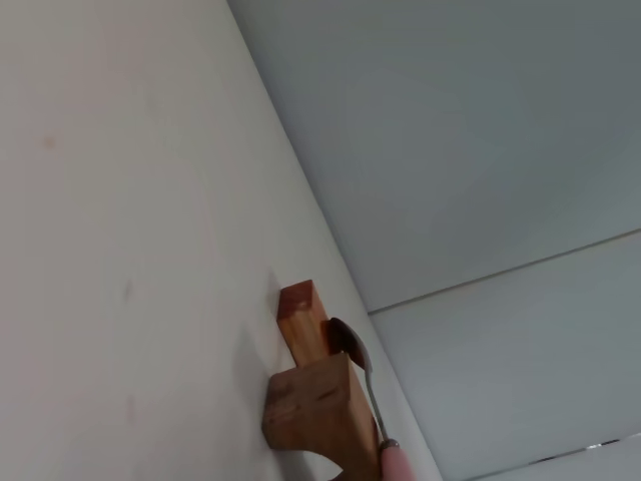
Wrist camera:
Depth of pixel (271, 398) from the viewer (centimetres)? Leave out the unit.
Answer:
20.1
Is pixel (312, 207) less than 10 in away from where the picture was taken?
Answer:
nope
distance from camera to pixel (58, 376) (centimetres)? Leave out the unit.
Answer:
10.4
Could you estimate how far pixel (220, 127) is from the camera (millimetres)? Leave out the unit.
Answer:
285
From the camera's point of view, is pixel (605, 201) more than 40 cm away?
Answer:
yep
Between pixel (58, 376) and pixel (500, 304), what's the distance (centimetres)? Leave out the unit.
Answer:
61.2
